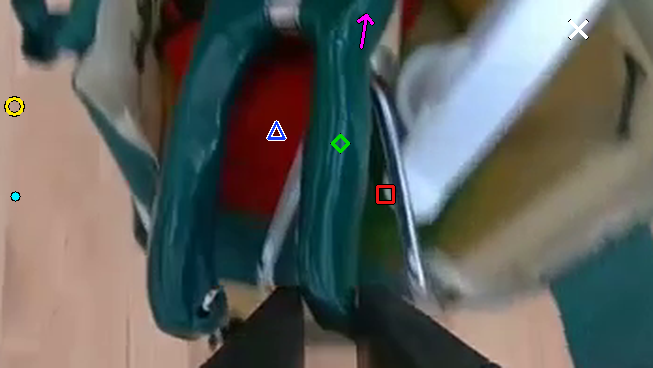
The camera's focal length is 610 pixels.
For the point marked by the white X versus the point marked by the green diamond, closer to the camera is the point marked by the green diamond.
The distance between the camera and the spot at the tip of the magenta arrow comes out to 11.4 cm.
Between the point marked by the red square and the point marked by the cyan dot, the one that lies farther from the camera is the point marked by the cyan dot.
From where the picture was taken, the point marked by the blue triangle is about 12.9 cm away.
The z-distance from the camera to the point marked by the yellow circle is 29.2 cm.
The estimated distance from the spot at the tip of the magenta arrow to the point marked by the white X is 4.7 cm.
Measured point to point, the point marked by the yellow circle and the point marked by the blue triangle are 21.9 cm apart.
